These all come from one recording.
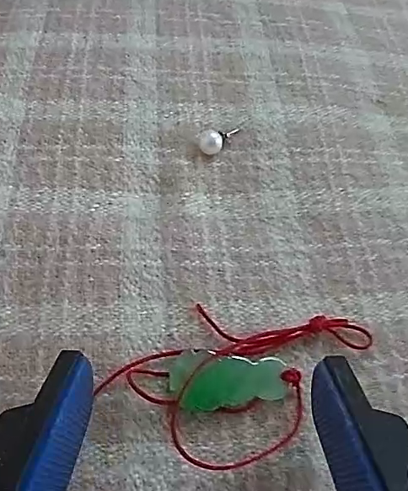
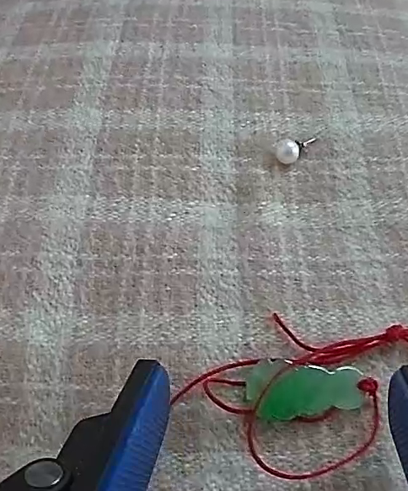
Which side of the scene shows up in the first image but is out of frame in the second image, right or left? right
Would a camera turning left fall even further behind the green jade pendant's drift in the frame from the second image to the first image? no
